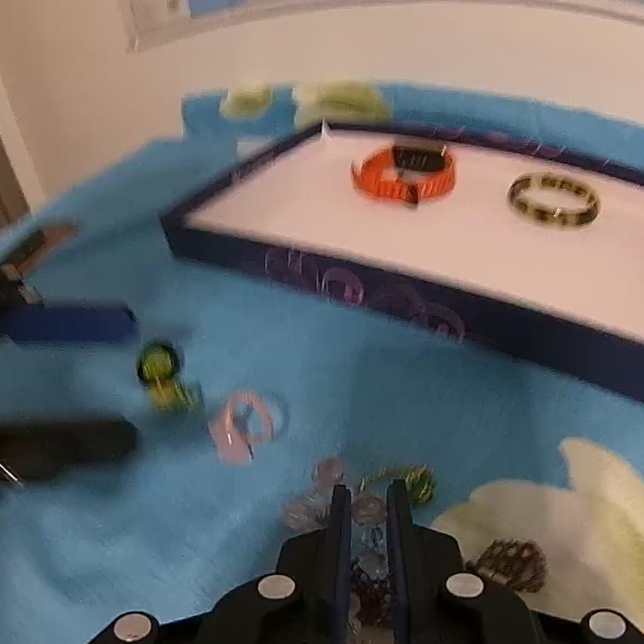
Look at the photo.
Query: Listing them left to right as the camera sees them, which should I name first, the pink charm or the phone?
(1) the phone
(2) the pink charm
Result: (1)
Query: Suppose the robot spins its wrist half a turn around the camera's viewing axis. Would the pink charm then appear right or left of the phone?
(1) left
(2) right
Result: (1)
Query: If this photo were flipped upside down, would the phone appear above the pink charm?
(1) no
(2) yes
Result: (1)
